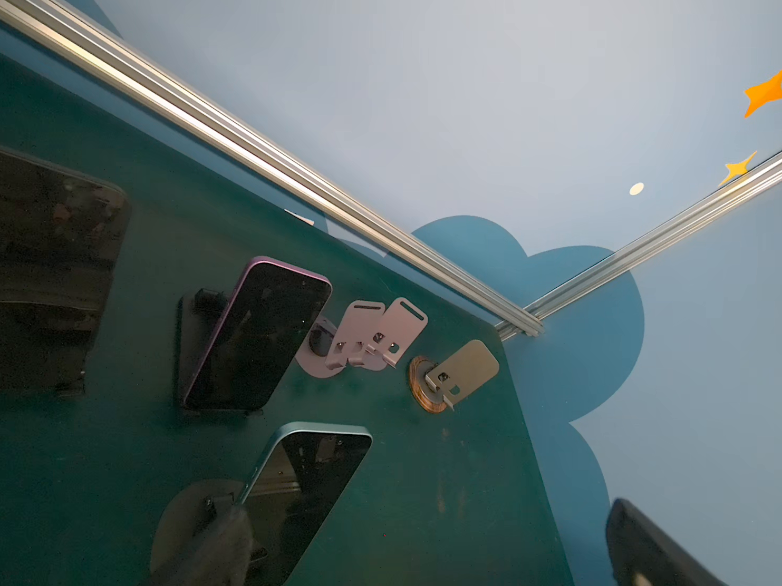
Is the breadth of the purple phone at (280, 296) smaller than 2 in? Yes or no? no
